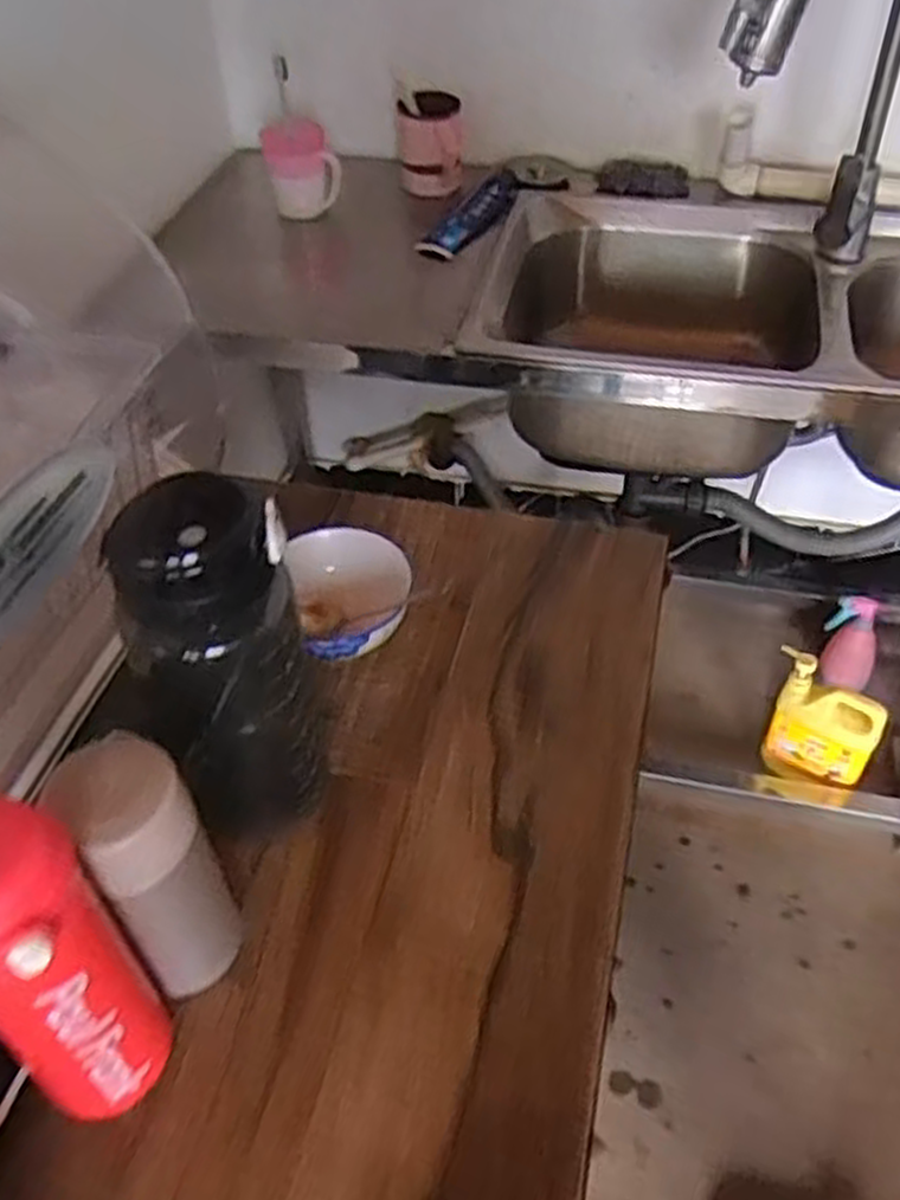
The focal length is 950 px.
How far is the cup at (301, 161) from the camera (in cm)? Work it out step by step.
Edge pixels: (287, 114), (316, 219)
True span ≈ 13.9 cm
Apparent span = √((316 − 287)² + (219 − 114)²) = 109 px
Distance from the camera = focal length × true span ÷ apparent span = 950 × 13.9 ÷ 109 = 121.1 cm
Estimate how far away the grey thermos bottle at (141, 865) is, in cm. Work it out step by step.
Edge pixels: (76, 750), (225, 975)
True span ≈ 14.9 cm
Apparent span = √((225 − 76)² + (975 − 750)²) = 270 px
Distance from the camera = focal length × true span ÷ apparent span = 950 × 14.9 ÷ 270 = 52.4 cm
